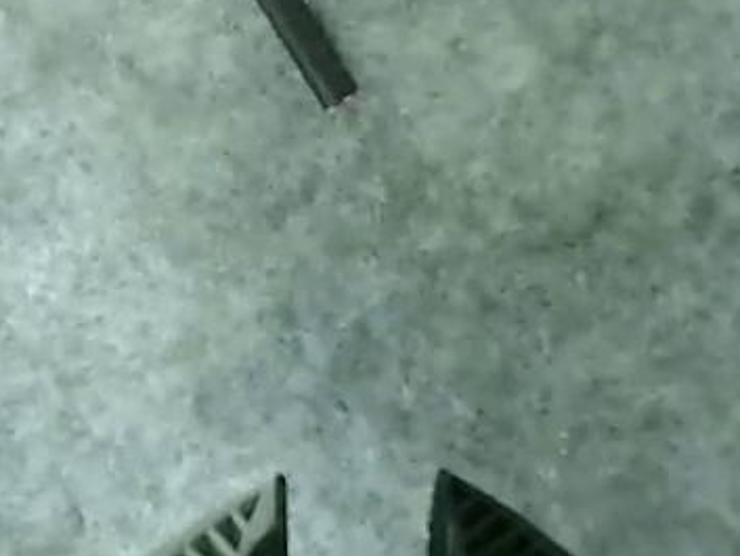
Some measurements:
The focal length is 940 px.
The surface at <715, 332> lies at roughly 12.9 cm from the camera.
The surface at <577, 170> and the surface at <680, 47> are 2.1 cm apart.
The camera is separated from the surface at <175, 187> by 13.9 cm.
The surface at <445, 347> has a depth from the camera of 13.5 cm.
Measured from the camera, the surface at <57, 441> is 14.3 cm away.
